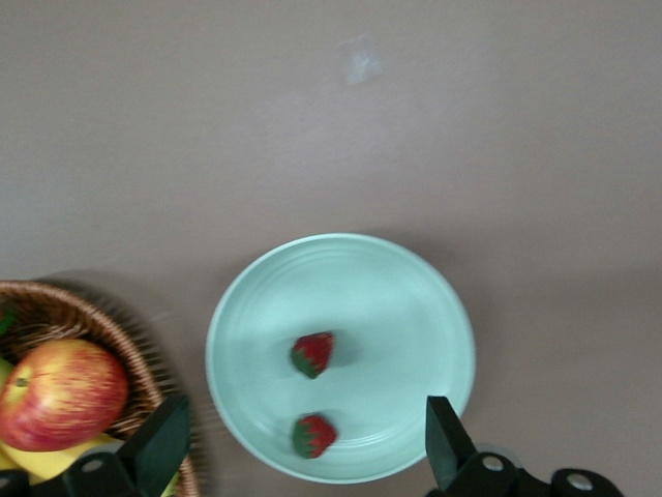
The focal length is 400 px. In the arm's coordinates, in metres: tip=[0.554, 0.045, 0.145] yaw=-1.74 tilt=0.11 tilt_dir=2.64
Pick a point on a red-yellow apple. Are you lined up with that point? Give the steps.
Red-yellow apple: pixel (60, 391)
Going straight down, the gripper lands at: (327, 298)
Gap right in the picture ≈ -0.170 m
Gap up in the picture ≈ -0.041 m
Picture right, in the arm's axes = (cos(yaw), sin(yaw)) = (cos(-1.74), sin(-1.74)) = (-0.168, -0.986)
Picture up, in the arm's axes = (-sin(yaw), cos(yaw)) = (0.986, -0.168)
Move = gap right · picture right + gap up · picture up = -0.170 · (-0.168, -0.986) + (-0.041) · (0.986, -0.168) = (-0.012, 0.175) m
Target = tip + move = (0.554, 0.045) + (-0.012, 0.175) = (0.542, 0.220) m
Length of the move = √((-0.012)² + 0.175²) = 0.175 m
Lined up (within 0.02 m)? 0.175 ≥ 0.02, so no
